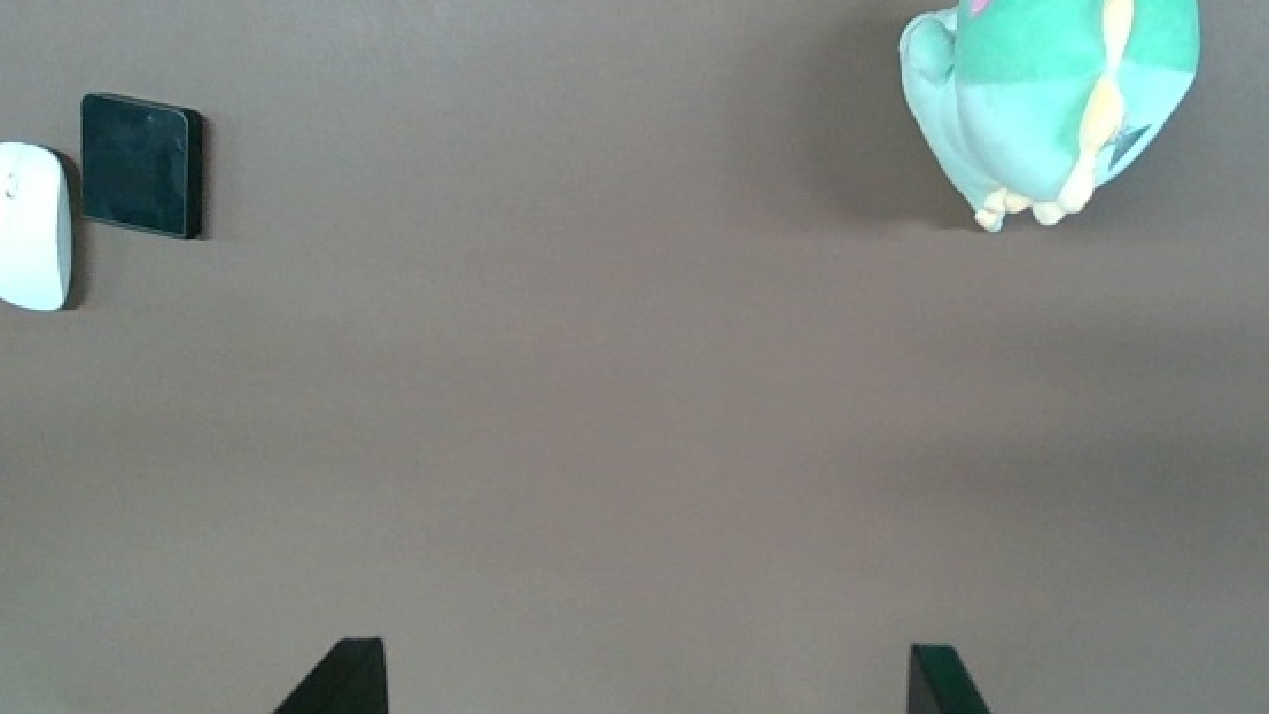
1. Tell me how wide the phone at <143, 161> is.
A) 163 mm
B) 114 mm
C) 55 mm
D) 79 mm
D
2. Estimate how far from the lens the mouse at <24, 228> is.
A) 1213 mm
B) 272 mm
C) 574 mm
C
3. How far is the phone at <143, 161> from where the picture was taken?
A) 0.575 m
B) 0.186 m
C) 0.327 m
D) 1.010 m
A
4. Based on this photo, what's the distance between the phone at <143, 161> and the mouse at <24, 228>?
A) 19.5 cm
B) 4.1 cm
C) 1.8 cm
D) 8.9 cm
D
